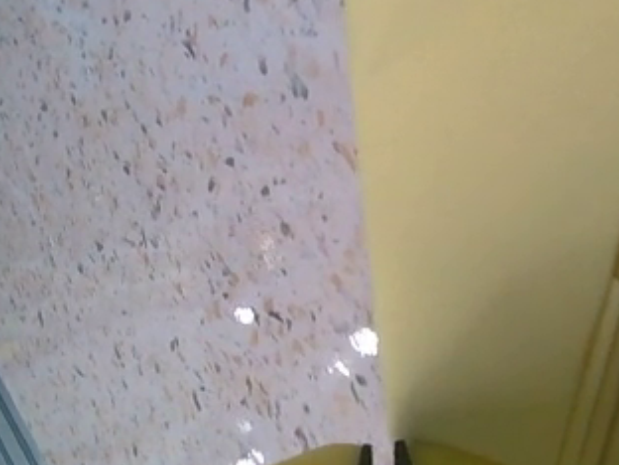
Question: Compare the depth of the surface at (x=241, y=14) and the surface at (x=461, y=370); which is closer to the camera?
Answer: the surface at (x=461, y=370)

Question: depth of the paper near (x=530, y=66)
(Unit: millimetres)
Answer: 65 millimeters

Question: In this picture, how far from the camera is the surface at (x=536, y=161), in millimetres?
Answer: 67 millimeters

